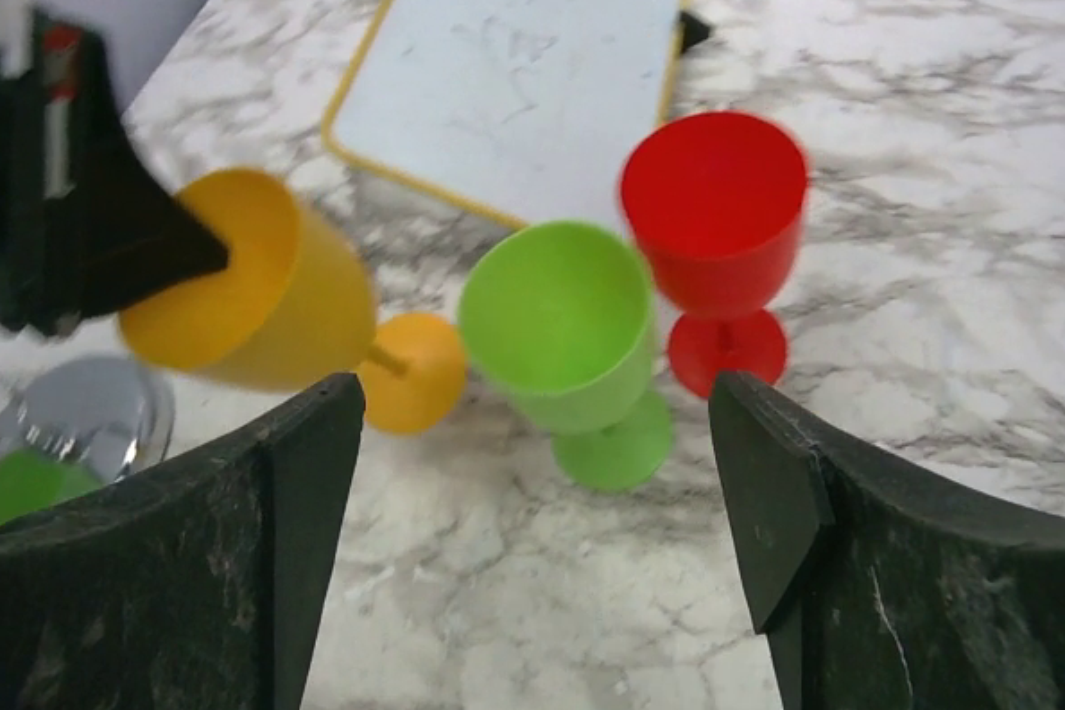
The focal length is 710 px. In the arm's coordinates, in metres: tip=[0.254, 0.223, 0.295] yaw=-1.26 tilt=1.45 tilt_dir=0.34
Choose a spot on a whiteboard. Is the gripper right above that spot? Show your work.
Whiteboard: pixel (502, 88)
Where the gripper would land: (671, 602)
Gap right in the image ~ -0.074 m
Gap up in the image ~ 0.310 m
Image right, in the arm's axes = (cos(yaw), sin(yaw)) = (cos(-1.26), sin(-1.26)) = (0.306, -0.952)
Image up, in the arm's axes = (-sin(yaw), cos(yaw)) = (0.952, 0.306)
Move = gap right * image right + gap up * image up = -0.074 * (0.306, -0.952) + 0.310 * (0.952, 0.306) = (0.272, 0.165) m
New position = tip + move = (0.254, 0.223) + (0.272, 0.165) = (0.526, 0.388) m
Length of the move = sqrt(0.272**2 + 0.165**2) = 0.318 m
Lined up (within 0.02 m)? 0.318 >= 0.02, so no
